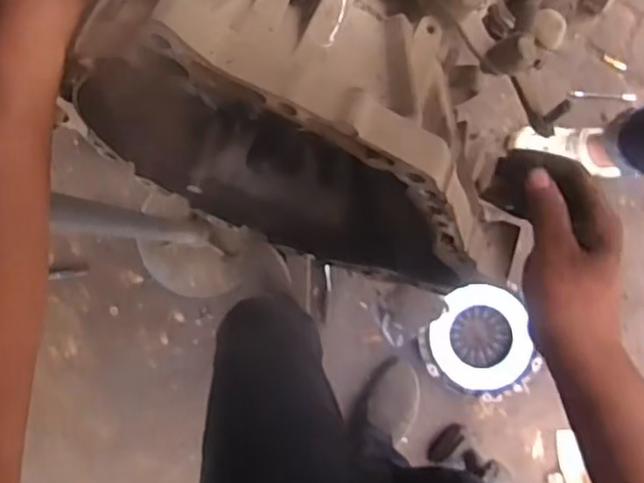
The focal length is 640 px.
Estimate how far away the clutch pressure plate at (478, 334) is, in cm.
136.9
